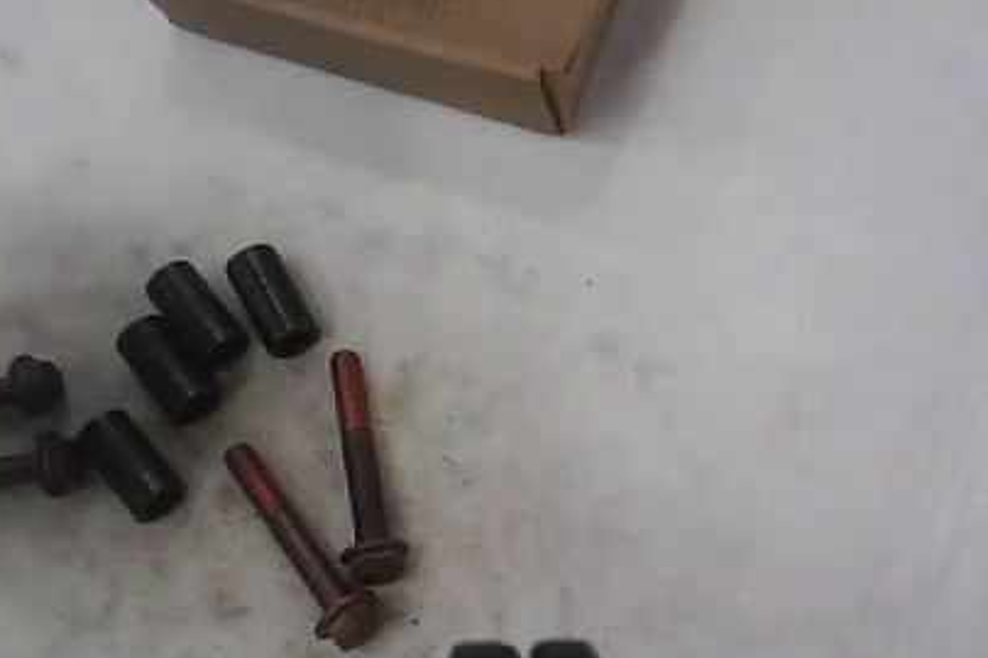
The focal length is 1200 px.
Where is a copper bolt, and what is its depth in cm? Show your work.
Position in the image: (350, 610)
Edge pixels: (235, 479), (366, 641)
Span in pixels = √((366 - 235)² + (641 - 479)²) = 208 px
Real span ≈ 6.6 cm
Distance = focal length · real span / span in pixels = 1200 · 6.6 / 208 = 38.1 cm
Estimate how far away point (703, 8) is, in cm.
39.6
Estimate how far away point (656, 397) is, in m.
0.36
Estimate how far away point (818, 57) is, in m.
0.39
